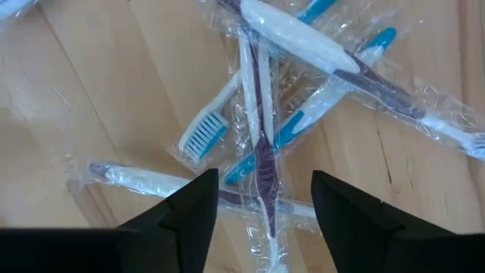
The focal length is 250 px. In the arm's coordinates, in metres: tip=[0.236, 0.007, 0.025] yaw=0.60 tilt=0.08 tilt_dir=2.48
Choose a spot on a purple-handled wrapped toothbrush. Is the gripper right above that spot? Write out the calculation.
Purple-handled wrapped toothbrush: at (261, 144)
Spot straight below the gripper: (262, 159)
Error right in the picture ~ -0.002 m
Error up in the picture ~ 0.008 m
Picture right, in the arm's axes = (cos(yaw), sin(yaw)) = (cos(0.60), sin(0.60)) = (0.825, 0.565)
Picture up, in the arm's axes = (-sin(yaw), cos(yaw)) = (-0.565, 0.825)
Move = error right * picture right + error up * picture up = -0.002 * (0.825, 0.565) + 0.008 * (-0.565, 0.825) = (-0.006, 0.005) m
Goal = tip + move = (0.236, 0.007) + (-0.006, 0.005) = (0.230, 0.012) m
Distance to move = sqrt((-0.006)**2 + 0.005**2) = 0.008 m
Lined up (within 0.02 m)? 0.008 < 0.02, so yes
